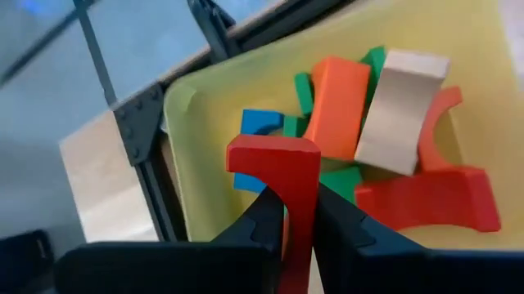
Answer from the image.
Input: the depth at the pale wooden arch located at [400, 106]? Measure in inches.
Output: approx. 6 inches
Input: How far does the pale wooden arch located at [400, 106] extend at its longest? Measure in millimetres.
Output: approx. 62 millimetres
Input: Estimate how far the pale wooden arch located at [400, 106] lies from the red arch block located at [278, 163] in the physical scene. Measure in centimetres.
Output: approx. 9 centimetres
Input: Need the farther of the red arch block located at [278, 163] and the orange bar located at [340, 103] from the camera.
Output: the orange bar
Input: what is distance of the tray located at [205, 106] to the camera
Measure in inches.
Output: approx. 9 inches
